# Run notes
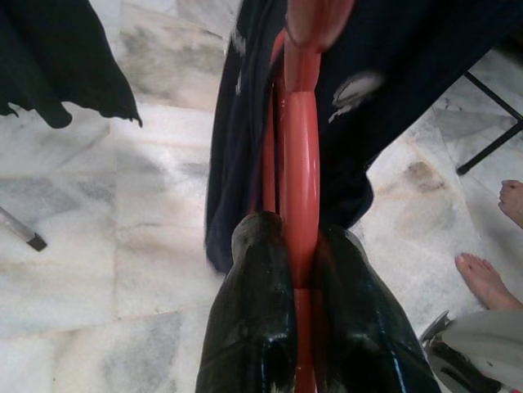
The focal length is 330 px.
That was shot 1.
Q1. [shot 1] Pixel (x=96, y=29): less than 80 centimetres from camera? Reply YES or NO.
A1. YES

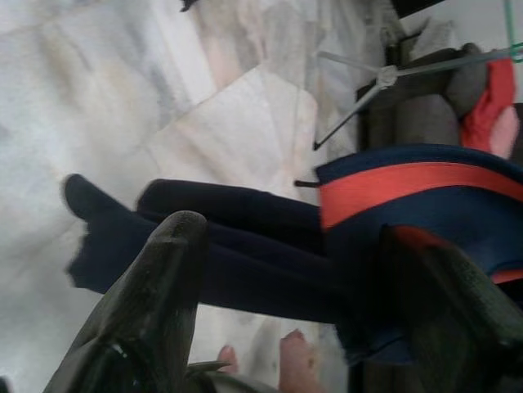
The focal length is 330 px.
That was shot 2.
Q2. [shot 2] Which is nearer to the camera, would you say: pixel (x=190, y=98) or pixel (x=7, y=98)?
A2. Pixel (x=7, y=98) is the nearer one.

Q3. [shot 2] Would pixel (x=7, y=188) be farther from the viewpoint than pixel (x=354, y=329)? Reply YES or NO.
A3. YES

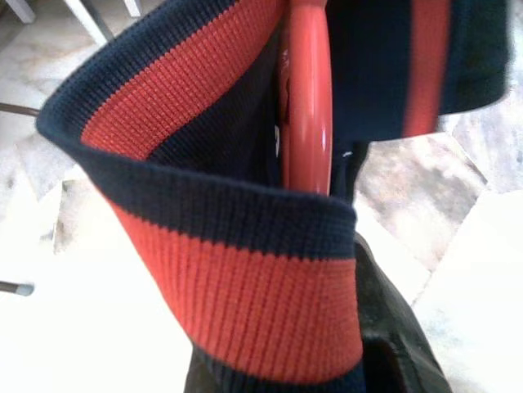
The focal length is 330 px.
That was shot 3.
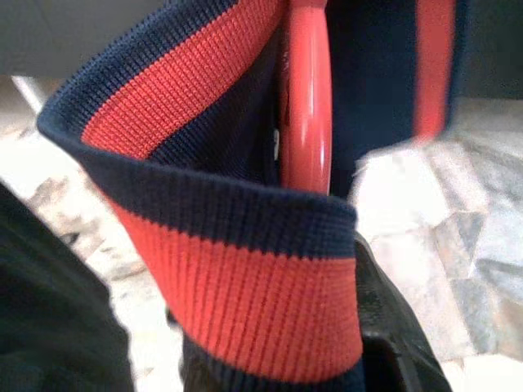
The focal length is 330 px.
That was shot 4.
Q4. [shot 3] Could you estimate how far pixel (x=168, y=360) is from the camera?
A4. Estimated at 63.0 centimetres.

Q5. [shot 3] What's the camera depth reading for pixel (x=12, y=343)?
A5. Roughly 66.4 centimetres.

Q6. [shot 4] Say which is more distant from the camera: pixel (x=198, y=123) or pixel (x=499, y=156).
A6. That's pixel (x=499, y=156).

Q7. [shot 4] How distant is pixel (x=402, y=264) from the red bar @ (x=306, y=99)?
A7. It comes to 83.7 centimetres.

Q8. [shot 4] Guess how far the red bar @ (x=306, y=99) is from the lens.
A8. It's about 6.5 centimetres away.

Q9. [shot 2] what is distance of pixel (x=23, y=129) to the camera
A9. 57.4 centimetres, roughly.

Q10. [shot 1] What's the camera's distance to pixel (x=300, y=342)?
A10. 7.6 centimetres.

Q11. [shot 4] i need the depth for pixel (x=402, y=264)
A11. Close to 80.9 centimetres.

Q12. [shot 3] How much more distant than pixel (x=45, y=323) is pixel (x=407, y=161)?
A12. The gap is 15.1 centimetres.

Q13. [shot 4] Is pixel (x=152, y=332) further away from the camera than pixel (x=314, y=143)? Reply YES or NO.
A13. YES

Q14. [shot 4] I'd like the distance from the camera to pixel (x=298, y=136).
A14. The depth is 6.6 centimetres.

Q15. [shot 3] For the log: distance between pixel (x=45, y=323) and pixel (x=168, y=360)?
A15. I get 27.3 centimetres.

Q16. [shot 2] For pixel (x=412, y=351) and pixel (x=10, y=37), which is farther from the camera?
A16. Pixel (x=10, y=37), I'd say.

